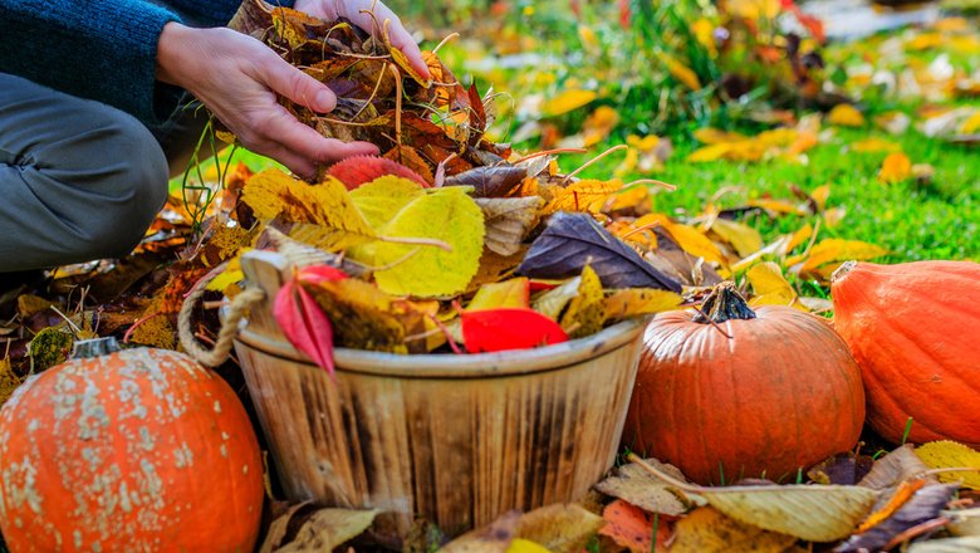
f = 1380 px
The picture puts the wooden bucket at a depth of 104.2 cm.
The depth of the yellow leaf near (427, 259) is 109.0 cm.
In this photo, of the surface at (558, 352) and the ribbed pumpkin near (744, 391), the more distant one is the ribbed pumpkin near (744, 391).
